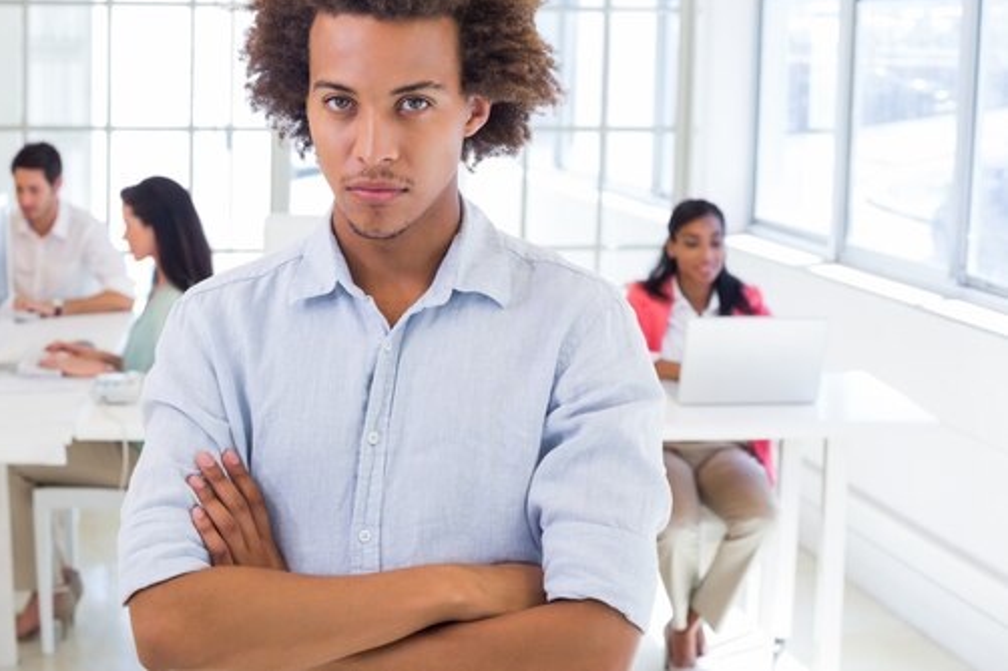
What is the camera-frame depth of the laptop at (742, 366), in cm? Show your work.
Opposite edges: (680, 361), (825, 359)
Physical span across the line of sight: about 32.1 cm
Span in the image = sqrt((825 - 680)^2 + (361 - 359)^2) = 145 px
Focal length: about 1860 px
Depth = focal length * physical span / span in the image = 1860 * 32.1 / 145 = 411.8 cm
